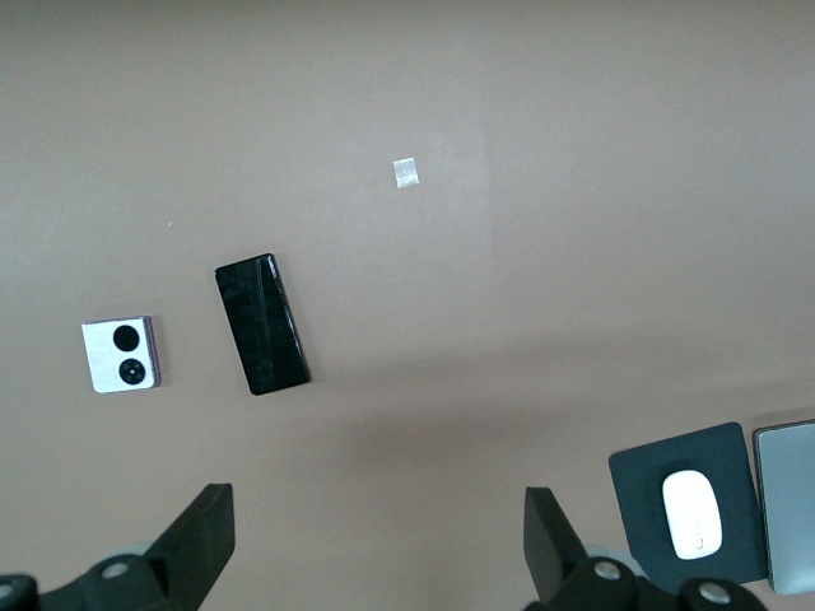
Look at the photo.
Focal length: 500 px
### Give the true size of the white mouse at column 692, row 513 along its longest axis.
(A) 10.6 cm
(B) 5.0 cm
A

### Give the true size of the long slim black phone at column 262, row 322 along its longest axis.
(A) 30.6 cm
(B) 60.6 cm
(C) 15.5 cm
(D) 119.7 cm
C

### Is the long slim black phone at column 262, row 322's width bigger than 10 cm?
(A) No
(B) Yes
A

### Tell me how wide the white mouse at column 692, row 513 is.
(A) 1.9 cm
(B) 10.2 cm
(C) 5.8 cm
(D) 3.3 cm
C

